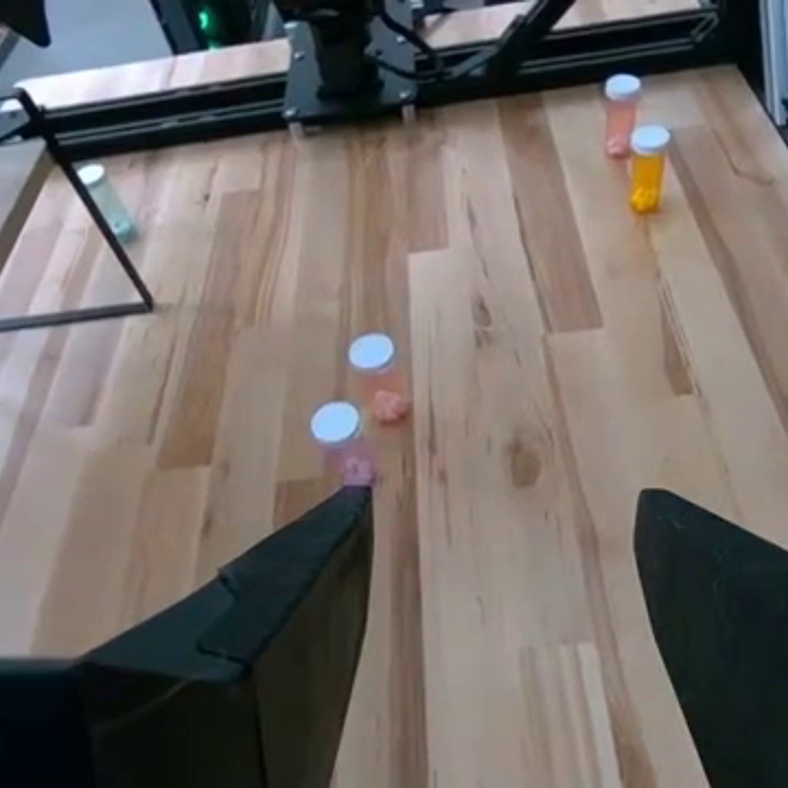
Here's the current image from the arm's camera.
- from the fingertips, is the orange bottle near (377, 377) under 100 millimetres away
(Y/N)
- N
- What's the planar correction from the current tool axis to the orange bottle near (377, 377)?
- left: 56 millimetres / down: 75 millimetres
